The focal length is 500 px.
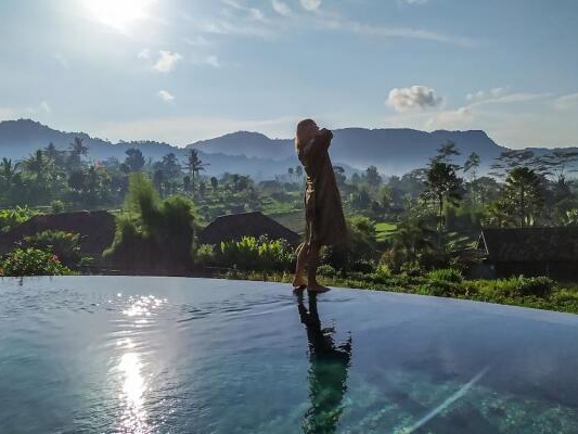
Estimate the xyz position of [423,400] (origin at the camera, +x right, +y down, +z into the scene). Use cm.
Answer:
(106, 146, 397)

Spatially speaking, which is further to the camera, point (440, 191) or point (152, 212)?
point (440, 191)

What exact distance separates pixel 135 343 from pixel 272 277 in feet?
41.3

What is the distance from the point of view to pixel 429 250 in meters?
36.6

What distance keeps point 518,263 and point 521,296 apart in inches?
1061

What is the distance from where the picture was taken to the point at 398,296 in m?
9.03

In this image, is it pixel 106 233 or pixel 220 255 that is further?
pixel 106 233

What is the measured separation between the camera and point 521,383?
14.6 ft

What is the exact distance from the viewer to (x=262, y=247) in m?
24.4

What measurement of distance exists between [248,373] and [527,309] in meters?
5.67

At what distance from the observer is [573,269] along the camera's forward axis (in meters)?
41.0

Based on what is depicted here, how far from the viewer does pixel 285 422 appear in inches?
138

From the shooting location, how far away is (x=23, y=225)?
42.2 m

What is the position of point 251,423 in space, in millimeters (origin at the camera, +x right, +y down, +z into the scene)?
(-265, 1440, 3478)

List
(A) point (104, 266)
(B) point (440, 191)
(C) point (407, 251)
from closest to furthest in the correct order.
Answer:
(A) point (104, 266) < (C) point (407, 251) < (B) point (440, 191)

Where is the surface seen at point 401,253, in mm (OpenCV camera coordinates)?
(8092, 2613, 36044)

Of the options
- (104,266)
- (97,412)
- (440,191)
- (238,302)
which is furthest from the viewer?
(440,191)

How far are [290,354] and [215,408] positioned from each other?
150 cm

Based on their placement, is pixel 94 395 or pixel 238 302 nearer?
pixel 94 395

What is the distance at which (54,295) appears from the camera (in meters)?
8.50

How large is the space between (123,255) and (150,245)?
174 cm

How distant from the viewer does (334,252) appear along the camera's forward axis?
22599mm

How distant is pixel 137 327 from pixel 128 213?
26011 mm
